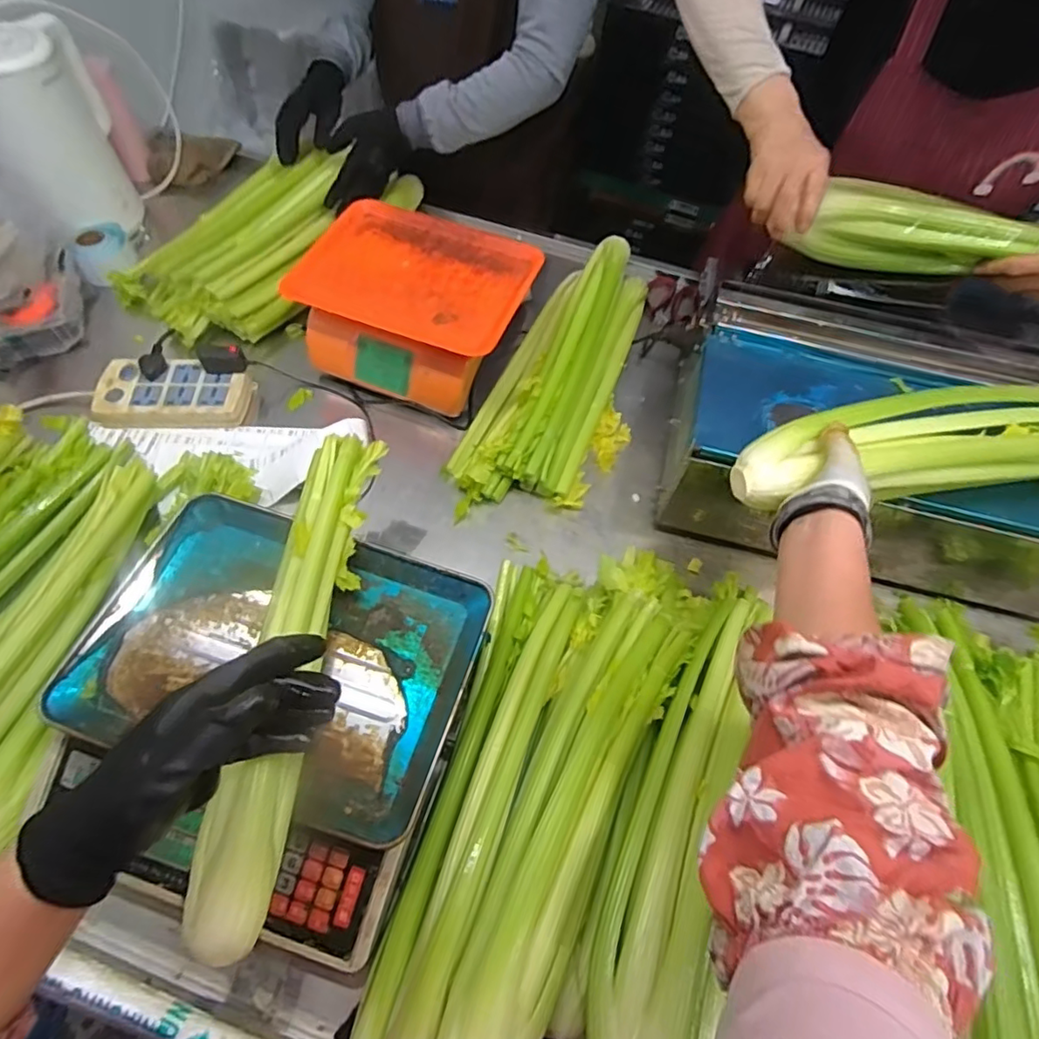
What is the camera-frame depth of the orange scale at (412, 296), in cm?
81.2
